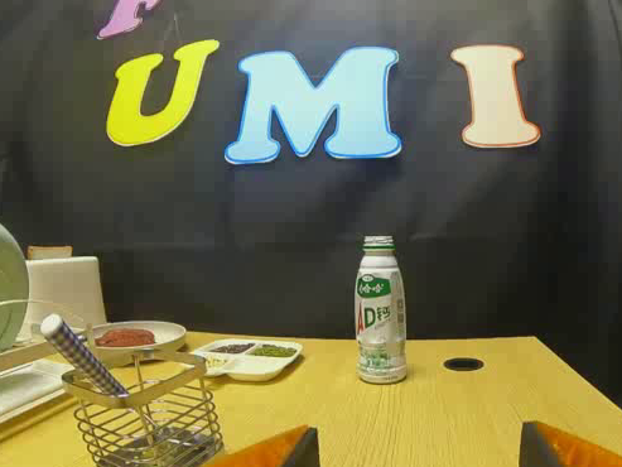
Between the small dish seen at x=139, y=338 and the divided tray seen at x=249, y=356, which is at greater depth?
The small dish
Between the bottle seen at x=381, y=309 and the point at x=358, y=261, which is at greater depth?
The point at x=358, y=261
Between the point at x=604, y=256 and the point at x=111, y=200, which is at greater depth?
The point at x=111, y=200
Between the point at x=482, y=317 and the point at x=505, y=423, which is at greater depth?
The point at x=482, y=317
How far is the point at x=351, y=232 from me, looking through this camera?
About 76.9 cm
